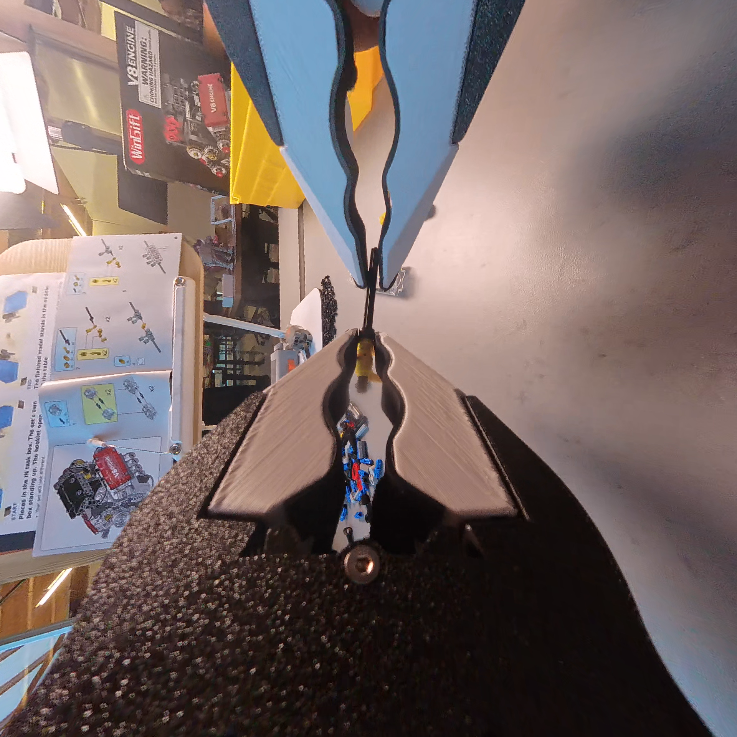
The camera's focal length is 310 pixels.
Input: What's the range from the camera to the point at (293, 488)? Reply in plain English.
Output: The point at (293, 488) has a depth from the camera of 6.8 cm.
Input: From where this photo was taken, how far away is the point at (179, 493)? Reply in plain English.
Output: The depth of the point at (179, 493) is 6.7 cm.
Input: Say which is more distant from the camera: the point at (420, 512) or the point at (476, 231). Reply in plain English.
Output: When the point at (420, 512) and the point at (476, 231) are compared by camera distance, the farther is the point at (476, 231).
